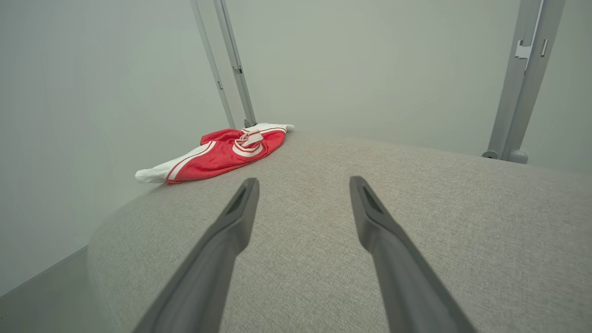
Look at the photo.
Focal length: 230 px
how far away is the point at column 278, row 77 from the camera in this shot
Measure in millimeters. Reply in plain English.
The scene depth at the point at column 278, row 77 is 967 mm.
what depth is the point at column 75, row 141 at
Measure in millimeters. Reply in plain English.
Relative to the camera, the point at column 75, row 141 sits at a depth of 719 mm.
Depth of the point at column 226, row 26 from the viewer (millimeters)? Reply in plain English.
In this image, the depth of the point at column 226, row 26 is roughly 996 mm.
The point at column 313, row 125 vs the point at column 398, row 210, which is nearer the lens? Reply in plain English.
In this photo, of the point at column 313, row 125 and the point at column 398, row 210, the one closer to the camera is the point at column 398, row 210.
what depth is the point at column 253, row 159 at
Measure in millimeters. Reply in plain English.
Measured from the camera, the point at column 253, row 159 is 463 mm away.
100 mm: is the point at column 468, row 194 farther than that from the camera? (yes/no)
Yes.
